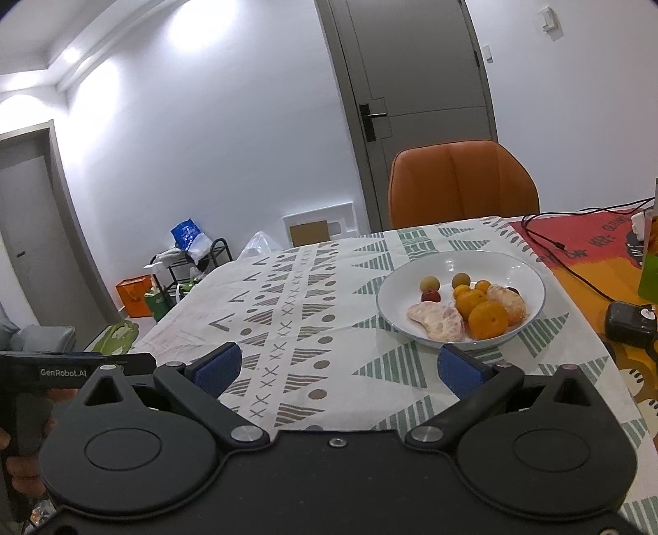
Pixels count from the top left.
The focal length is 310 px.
Q: In this picture, how far from the camera is the point at (103, 256)? Report lengths in feet.
A: Roughly 7.4 feet.
Q: At what distance from the camera does the point at (285, 81) appear? Report lengths in feet.
A: Roughly 5.3 feet.
Q: distance camera the point at (113, 284)
Report lengths in feet.
A: Roughly 7.8 feet.
Q: I want to know how far the point at (293, 373) is from the camera. Report lengths in feet.
A: Roughly 1.1 feet.
Q: Can you measure the point at (244, 103) to the point at (113, 284)? Report lengths in feet.
A: Roughly 6.9 feet.
Q: Guess how far the point at (387, 28) is from the lens. Report lengths in feet.
A: Roughly 4.6 feet.
Q: How far from the camera would you say the point at (336, 62) is? Report lengths in feet.
A: Roughly 5.0 feet.
Q: Distance of the point at (244, 103) from the lens? Report lengths in feet.
A: Roughly 5.5 feet.
